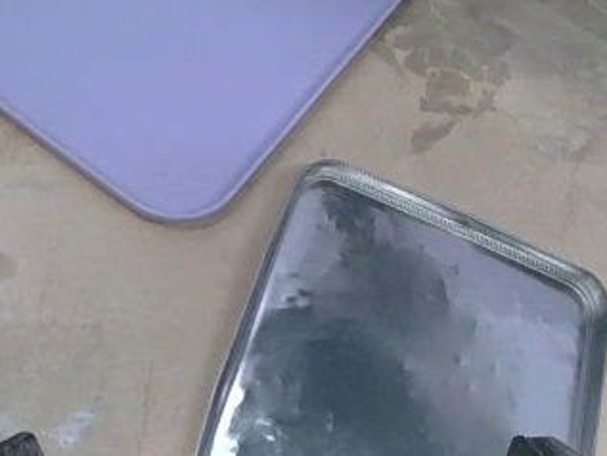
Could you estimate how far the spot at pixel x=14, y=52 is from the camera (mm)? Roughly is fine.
About 426 millimetres
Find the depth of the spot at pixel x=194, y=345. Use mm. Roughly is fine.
About 388 millimetres
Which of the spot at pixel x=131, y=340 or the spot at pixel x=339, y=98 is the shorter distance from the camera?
The spot at pixel x=131, y=340
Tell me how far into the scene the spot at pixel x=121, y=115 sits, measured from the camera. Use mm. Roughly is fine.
About 426 millimetres
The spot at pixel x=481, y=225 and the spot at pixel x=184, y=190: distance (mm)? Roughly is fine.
About 158 millimetres
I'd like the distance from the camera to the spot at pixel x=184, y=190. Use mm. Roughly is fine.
About 417 millimetres
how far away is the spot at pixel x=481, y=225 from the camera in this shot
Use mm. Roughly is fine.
About 443 millimetres
